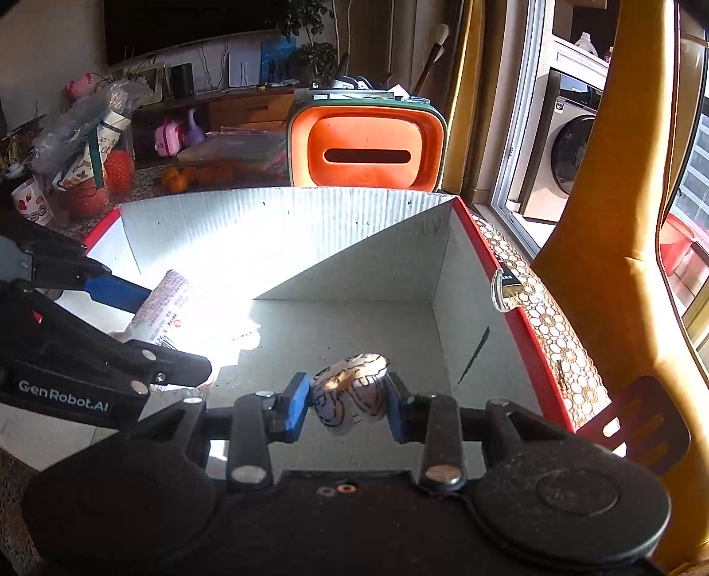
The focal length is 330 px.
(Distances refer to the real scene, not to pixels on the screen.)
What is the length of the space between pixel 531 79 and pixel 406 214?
1448 millimetres

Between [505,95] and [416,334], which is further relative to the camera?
[505,95]

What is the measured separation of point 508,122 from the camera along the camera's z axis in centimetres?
121.9

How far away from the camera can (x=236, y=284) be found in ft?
0.926

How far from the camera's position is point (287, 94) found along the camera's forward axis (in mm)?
1399

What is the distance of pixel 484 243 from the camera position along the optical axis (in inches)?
7.15

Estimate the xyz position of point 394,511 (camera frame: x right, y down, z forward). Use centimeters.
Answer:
(0.8, 3.5, 4.8)

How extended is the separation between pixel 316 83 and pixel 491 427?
5.683 feet

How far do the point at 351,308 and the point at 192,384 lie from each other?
6.69 inches

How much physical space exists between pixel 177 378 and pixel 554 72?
1.754 metres

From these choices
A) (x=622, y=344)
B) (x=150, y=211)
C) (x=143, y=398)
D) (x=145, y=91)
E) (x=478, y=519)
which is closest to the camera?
(x=478, y=519)

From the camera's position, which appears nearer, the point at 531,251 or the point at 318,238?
the point at 318,238

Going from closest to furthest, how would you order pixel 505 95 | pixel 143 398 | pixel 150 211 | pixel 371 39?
pixel 143 398
pixel 150 211
pixel 505 95
pixel 371 39

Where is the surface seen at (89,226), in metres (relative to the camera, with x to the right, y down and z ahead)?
(-0.429, -0.127, 0.416)

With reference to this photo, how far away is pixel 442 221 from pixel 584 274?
13.64 inches

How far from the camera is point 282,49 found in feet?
4.772

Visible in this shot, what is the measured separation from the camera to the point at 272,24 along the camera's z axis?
1282 millimetres

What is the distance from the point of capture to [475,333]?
0.193m

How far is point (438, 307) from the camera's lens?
28.0cm

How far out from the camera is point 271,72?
1.542m

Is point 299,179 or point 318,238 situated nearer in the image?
point 318,238

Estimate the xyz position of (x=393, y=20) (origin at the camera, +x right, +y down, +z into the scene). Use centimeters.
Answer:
(22.5, -137.8, 115.8)

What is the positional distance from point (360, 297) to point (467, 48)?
1.425 meters
